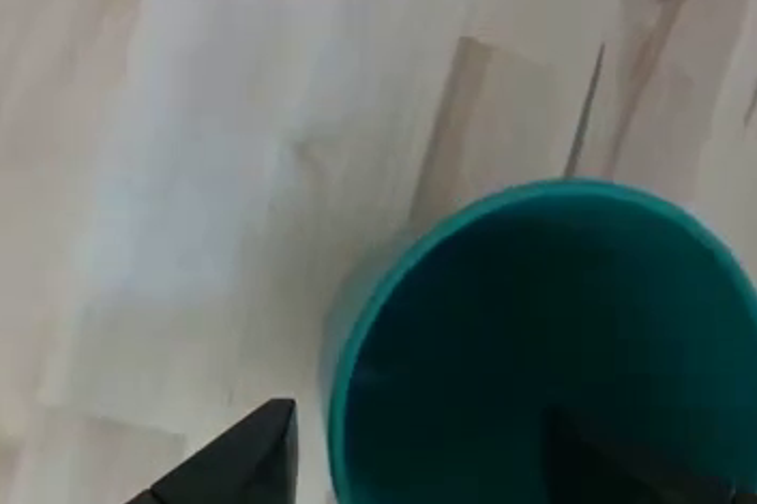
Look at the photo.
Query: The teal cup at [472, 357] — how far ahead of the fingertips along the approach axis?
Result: 8.6 centimetres.
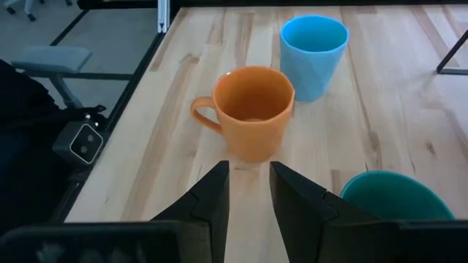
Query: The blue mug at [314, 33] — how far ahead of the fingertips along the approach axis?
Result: 27.2 centimetres.
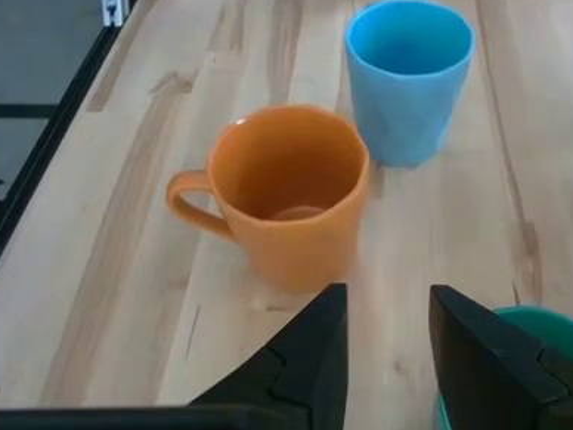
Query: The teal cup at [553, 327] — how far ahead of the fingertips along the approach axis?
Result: 8.1 centimetres.
